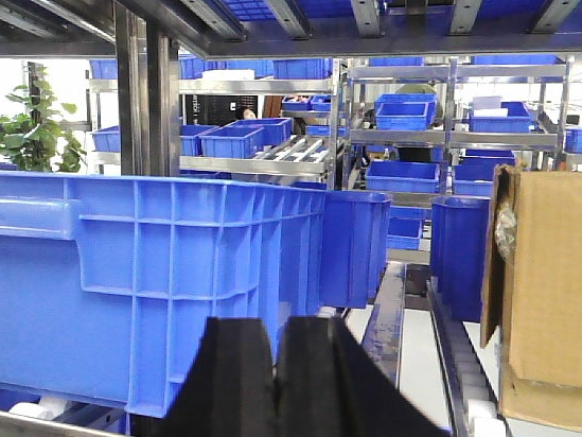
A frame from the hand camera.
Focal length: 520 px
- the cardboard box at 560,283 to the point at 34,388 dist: 0.390 m
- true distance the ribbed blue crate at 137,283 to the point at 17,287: 0.097 m
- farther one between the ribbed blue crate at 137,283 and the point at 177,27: The point at 177,27
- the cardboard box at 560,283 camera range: 0.394 m
